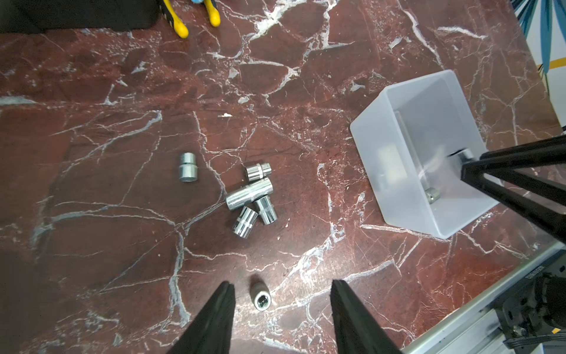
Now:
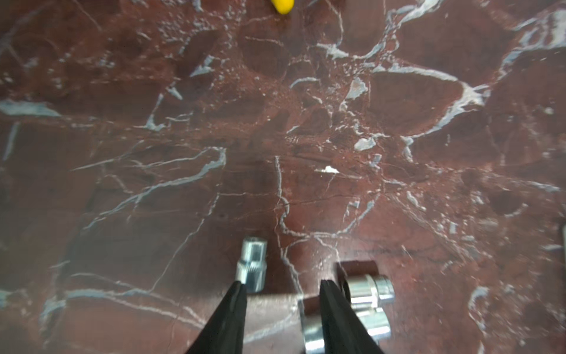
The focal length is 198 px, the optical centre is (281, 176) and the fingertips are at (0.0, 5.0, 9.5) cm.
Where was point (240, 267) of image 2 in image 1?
[181, 168]
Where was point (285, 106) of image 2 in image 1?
[194, 84]
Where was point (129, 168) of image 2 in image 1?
[95, 129]
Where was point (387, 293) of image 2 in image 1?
[267, 168]
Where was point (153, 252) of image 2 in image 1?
[119, 178]
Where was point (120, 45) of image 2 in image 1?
[79, 58]
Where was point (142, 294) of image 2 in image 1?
[115, 207]
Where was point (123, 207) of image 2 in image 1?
[93, 153]
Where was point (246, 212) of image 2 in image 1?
[180, 145]
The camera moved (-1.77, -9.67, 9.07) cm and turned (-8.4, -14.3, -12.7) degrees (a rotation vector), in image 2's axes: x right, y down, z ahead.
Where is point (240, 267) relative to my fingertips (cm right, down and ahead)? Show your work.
In image 1: (181, 168)
Lens distortion: small
Corrected for the turn = (181, 168) rotated by (8.4, 14.3, 12.7) degrees = (242, 125)
Parallax in y = 125 − 267 = -142 px
Pixels from centre = 125 − 176 = -51 px
Depth = (focal length × move down − pixels from centre × move ahead) ÷ parallax = (198 × (-9.67) − (-51) × 9.07) ÷ (-142) = (-1914.66 − (-462.57)) ÷ (-142) = -1452.09 ÷ (-142) = 10.2 cm
Right of the camera ≈ -2.1 cm
Down from the camera ≈ 4.4 cm
From the fingertips = (right, down, depth) − fingertips = (-2.1, 4.4, 10.2) − (0.0, 5.0, 9.5) = (-2.1, -0.6, 0.7) cm
Between the fingers? maybe
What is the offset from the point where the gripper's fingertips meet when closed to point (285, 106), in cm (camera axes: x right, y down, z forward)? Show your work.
In image 1: (194, 84)
Lens distortion: small, but non-square pixels can throw off triangulation
Estimated depth ≈ 12.0 cm
Right of the camera ≈ 0.2 cm
Down from the camera ≈ -4.0 cm
From the fingertips = (right, down, depth) − fingertips = (0.2, -4.0, 12.0) − (0.0, 5.0, 9.5) = (0.2, -9.0, 2.5) cm
Between the fingers? no
